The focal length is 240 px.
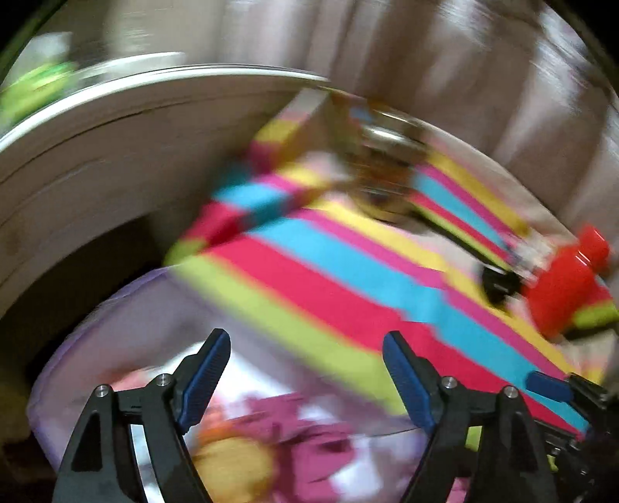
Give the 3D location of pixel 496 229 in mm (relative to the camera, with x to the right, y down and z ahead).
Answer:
(516, -98, 495)

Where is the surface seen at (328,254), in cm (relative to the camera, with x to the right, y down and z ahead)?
(2.7, -1.3, 29.6)

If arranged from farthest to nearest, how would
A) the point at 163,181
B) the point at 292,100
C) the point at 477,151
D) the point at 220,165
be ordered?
the point at 477,151, the point at 292,100, the point at 220,165, the point at 163,181

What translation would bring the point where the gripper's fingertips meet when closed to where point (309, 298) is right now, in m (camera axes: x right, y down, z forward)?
(0.003, -0.001, 0.115)

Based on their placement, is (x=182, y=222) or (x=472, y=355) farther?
(x=182, y=222)

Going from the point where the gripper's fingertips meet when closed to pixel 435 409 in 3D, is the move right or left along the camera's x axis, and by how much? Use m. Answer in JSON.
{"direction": "right", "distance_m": 0.042}

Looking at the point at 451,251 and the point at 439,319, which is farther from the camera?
the point at 451,251

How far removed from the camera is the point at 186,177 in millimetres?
302

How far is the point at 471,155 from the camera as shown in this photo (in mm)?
467

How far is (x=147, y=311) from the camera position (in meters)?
0.213

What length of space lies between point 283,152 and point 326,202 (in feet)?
0.357

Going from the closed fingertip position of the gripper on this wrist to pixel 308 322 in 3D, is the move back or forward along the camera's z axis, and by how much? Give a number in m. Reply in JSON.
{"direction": "forward", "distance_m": 0.094}

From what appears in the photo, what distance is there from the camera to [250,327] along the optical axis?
209mm

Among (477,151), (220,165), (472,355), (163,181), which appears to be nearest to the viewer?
(472,355)

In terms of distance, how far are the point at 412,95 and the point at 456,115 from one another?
125mm

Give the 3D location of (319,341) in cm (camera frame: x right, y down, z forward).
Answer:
(1.2, 7.0, 21.3)

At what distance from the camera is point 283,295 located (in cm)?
24.1

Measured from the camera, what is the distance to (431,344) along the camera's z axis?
224 millimetres

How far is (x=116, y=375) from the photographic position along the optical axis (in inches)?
7.23

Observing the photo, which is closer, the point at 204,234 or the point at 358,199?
the point at 204,234

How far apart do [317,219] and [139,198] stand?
0.260m

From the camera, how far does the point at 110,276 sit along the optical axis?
11.03 inches

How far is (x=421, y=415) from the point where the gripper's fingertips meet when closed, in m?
0.080

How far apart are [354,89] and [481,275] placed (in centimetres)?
49.3

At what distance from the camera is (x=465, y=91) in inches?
14.37

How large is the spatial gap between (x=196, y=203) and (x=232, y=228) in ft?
0.401

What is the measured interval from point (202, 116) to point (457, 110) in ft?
1.895
